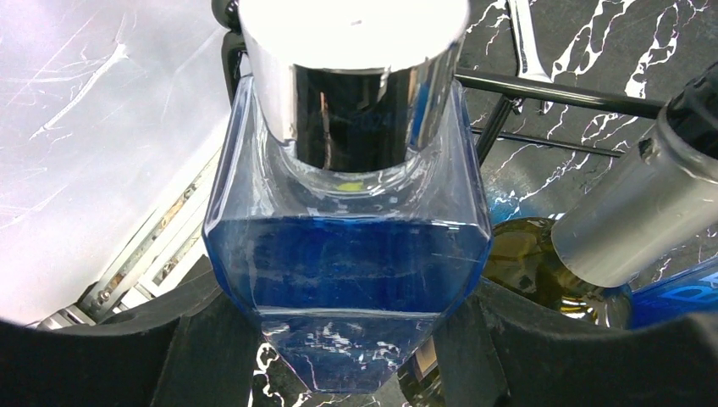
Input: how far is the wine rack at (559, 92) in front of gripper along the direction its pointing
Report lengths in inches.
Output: around 0.4 inches
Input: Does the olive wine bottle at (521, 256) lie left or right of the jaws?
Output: right
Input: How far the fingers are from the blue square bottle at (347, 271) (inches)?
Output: around 2.9 inches
